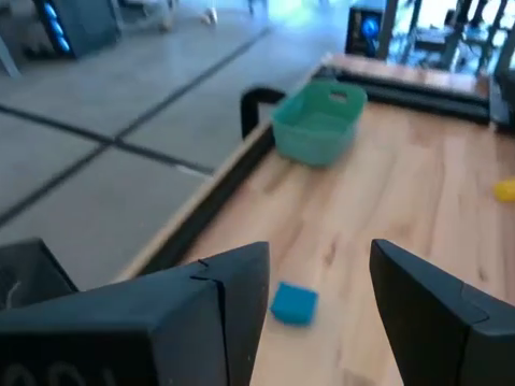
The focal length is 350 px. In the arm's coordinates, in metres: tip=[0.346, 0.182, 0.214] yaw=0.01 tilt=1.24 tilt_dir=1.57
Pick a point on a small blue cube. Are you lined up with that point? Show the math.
Small blue cube: pixel (294, 303)
Spot straight below the gripper: below the image
Error right in the image ≈ -0.002 m
Error up in the image ≈ 0.113 m
Image right, in the arm's axes = (cos(yaw), sin(yaw)) = (cos(0.01), sin(0.01)) = (1.000, 0.010)
Image up, in the arm's axes = (-sin(yaw), cos(yaw)) = (-0.010, 1.000)
Move = error right × image right + error up × image up = -0.002 × (1.000, 0.010) + 0.113 × (-0.010, 1.000) = (-0.003, 0.113) m
Goal = tip + move = (0.346, 0.182) + (-0.003, 0.113) = (0.343, 0.295) m
Length of the move = √((-0.003)² + 0.113²) = 0.113 m
Lined up (within 0.02 m)? 0.113 ≥ 0.02, so no
